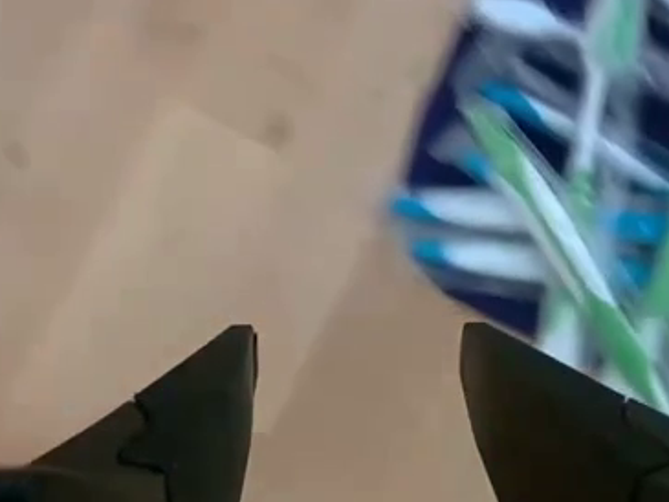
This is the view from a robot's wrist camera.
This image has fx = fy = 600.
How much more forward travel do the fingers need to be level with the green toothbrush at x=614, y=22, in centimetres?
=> about 16.2 centimetres
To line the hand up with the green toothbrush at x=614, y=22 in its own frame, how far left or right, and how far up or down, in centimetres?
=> right by 11.9 centimetres, up by 5.7 centimetres
